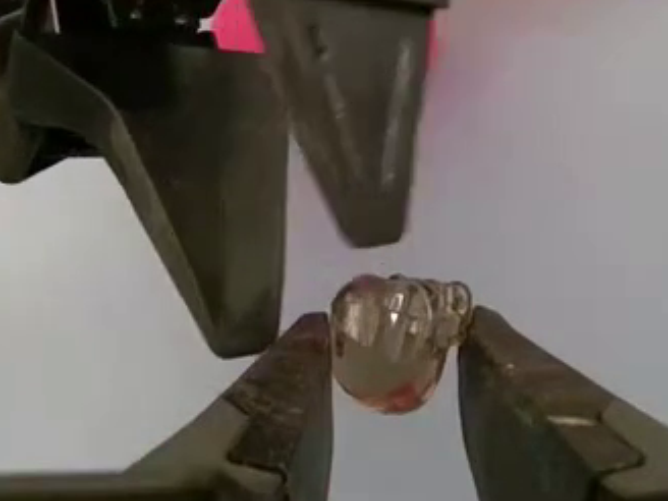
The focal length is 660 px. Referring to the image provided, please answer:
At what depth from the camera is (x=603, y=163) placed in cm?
26.6

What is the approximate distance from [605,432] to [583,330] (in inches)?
7.08

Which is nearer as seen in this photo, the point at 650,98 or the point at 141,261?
the point at 650,98

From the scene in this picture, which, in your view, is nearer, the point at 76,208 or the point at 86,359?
the point at 86,359

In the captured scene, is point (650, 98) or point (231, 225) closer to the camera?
point (231, 225)

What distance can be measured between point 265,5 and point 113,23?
7.2 cm

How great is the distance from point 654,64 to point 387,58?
0.789 feet

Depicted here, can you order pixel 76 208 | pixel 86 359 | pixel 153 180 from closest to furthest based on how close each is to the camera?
pixel 153 180 → pixel 86 359 → pixel 76 208

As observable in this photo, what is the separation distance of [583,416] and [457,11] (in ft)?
1.020

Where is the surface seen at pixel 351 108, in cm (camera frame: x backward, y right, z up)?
(-8.1, 0.2, 1.7)

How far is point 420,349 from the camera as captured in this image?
95 millimetres

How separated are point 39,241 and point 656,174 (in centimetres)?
31.5

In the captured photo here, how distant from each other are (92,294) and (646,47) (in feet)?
0.935

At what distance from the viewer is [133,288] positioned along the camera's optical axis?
32.6 centimetres

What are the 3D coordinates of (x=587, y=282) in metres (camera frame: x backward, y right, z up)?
(-0.243, 0.093, -0.011)

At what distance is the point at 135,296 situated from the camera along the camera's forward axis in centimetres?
32.2

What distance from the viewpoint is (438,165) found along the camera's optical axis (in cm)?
29.5

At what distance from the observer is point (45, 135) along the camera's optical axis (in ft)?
0.554

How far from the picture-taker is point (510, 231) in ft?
0.871

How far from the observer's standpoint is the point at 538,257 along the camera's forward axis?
0.255 metres

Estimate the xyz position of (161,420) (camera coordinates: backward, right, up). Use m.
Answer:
(-0.280, -0.073, -0.072)

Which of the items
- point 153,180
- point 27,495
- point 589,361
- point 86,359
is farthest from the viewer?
point 86,359

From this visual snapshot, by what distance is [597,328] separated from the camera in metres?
0.233
